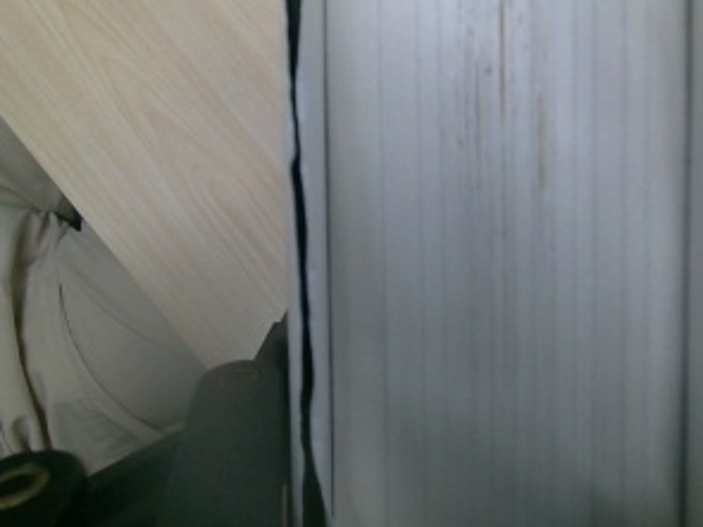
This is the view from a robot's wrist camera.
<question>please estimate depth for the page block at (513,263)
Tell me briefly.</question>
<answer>It's roughly 59mm from the lens.</answer>
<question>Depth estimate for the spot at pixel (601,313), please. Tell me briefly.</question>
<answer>It's about 58mm away.</answer>
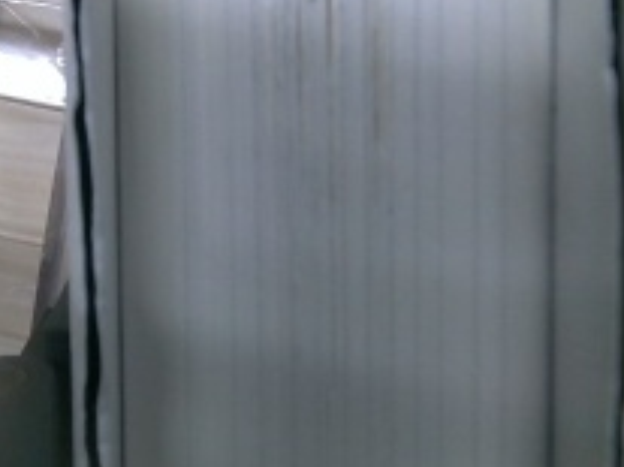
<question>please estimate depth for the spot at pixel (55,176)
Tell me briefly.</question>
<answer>It's roughly 256mm from the lens.</answer>
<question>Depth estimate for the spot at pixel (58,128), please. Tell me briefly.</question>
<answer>It's about 256mm away.</answer>
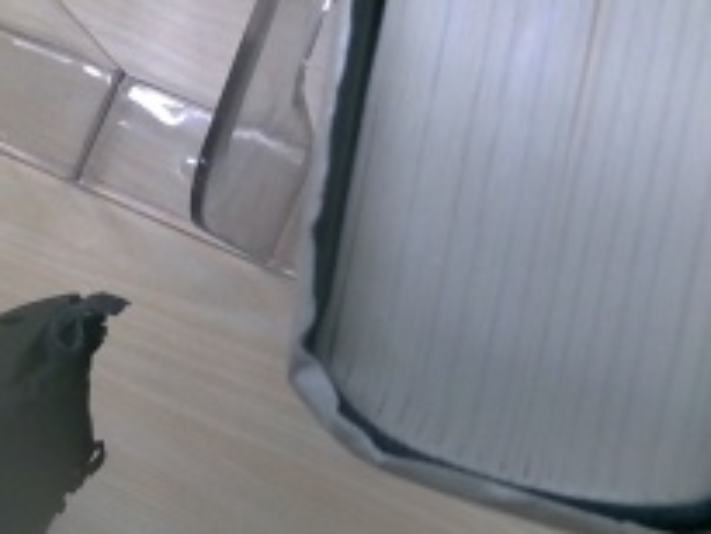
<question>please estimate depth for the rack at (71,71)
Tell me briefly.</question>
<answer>It's roughly 286mm from the lens.</answer>
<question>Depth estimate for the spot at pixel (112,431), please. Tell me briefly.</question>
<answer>It's about 277mm away.</answer>
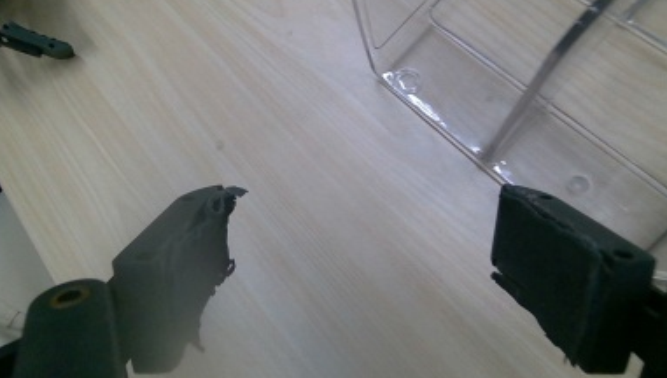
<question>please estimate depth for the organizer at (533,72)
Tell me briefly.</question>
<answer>It's roughly 202mm from the lens.</answer>
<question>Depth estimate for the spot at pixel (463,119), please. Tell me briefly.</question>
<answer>It's about 207mm away.</answer>
